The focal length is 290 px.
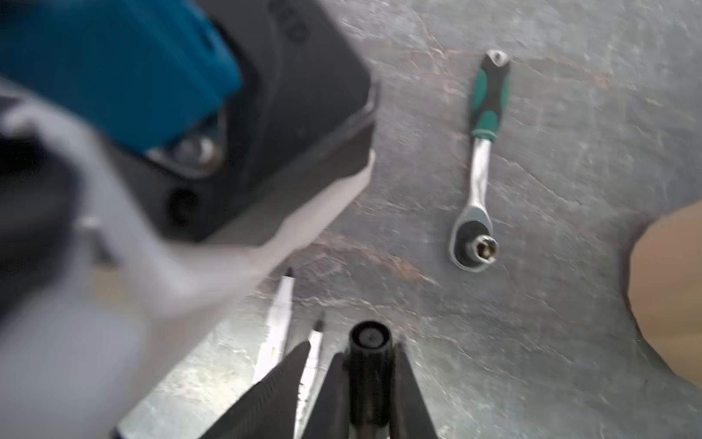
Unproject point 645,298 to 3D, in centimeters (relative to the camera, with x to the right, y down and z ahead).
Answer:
(18.2, 4.5, 17.5)

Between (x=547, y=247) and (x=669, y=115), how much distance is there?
144mm

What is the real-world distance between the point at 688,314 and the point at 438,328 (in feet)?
0.433

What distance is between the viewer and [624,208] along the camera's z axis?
201 mm

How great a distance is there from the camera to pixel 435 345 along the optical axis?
0.630ft

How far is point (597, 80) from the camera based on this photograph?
0.718 ft

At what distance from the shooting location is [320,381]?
191 mm

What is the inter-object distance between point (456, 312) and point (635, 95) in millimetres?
214

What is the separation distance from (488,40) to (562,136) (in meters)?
0.093

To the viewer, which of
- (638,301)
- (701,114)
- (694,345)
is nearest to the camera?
(694,345)

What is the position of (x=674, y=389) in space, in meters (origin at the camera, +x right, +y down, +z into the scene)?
(0.205, 0.100, 0.181)

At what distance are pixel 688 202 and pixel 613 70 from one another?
107mm

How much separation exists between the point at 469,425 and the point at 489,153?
169mm

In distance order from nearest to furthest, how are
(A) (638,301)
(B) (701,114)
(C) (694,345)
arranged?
(C) (694,345) → (A) (638,301) → (B) (701,114)

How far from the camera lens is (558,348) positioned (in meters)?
0.188

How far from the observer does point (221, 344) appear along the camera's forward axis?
0.649ft

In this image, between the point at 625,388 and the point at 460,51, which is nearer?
the point at 625,388

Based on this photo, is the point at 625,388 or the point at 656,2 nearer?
the point at 625,388

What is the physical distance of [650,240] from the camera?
0.183 metres

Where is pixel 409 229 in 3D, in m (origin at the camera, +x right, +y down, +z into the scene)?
(0.042, 0.006, 0.205)

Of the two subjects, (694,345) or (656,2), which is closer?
(694,345)

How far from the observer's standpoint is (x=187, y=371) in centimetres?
19.6

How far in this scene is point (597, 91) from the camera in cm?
21.7
